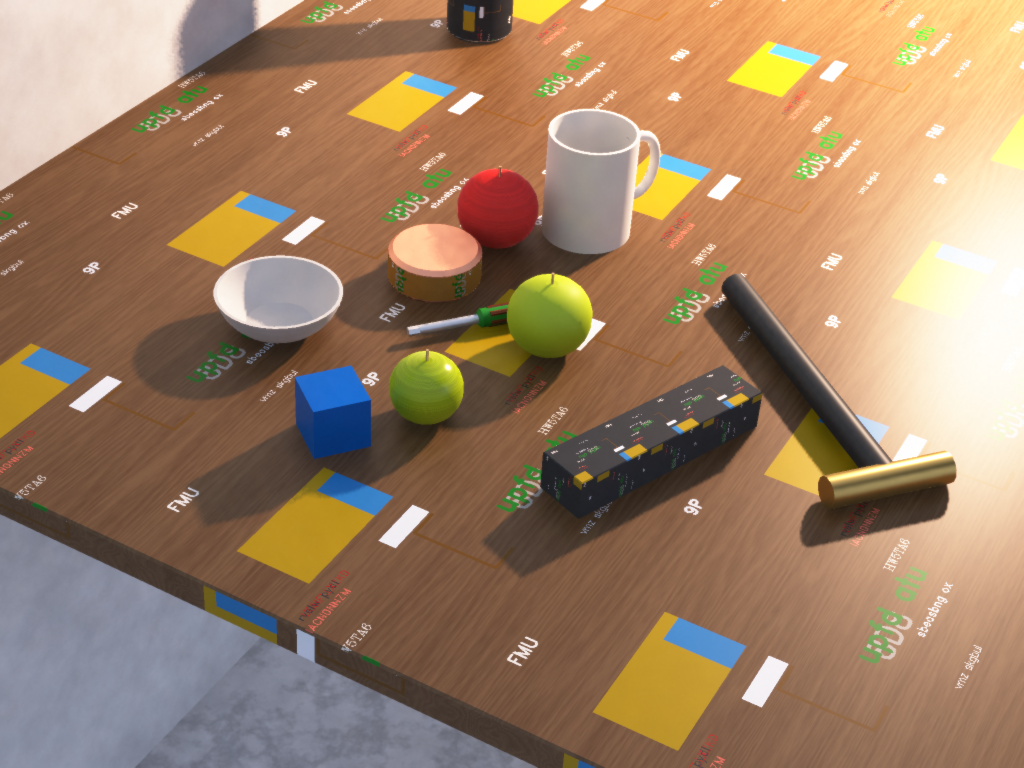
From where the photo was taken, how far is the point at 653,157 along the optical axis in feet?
5.66

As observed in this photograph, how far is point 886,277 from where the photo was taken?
169.5cm

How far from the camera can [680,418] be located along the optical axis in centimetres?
144.9

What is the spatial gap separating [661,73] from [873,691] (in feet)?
3.01

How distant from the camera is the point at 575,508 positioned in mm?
1399

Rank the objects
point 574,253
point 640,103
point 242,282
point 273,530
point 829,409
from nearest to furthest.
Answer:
point 273,530
point 829,409
point 242,282
point 574,253
point 640,103

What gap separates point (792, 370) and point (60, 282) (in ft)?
2.14

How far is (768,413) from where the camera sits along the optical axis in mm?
1521

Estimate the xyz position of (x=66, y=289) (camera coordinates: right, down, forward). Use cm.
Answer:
(-39.6, -8.4, 160.9)

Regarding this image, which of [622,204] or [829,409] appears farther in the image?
[622,204]

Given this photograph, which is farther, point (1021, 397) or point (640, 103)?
point (640, 103)

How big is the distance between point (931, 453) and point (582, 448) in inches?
11.18

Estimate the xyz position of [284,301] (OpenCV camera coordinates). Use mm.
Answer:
(-202, -73, 1604)

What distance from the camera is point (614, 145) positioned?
5.622 feet

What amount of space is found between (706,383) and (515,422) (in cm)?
16.0

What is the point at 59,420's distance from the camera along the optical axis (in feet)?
4.80

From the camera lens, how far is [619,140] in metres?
1.71
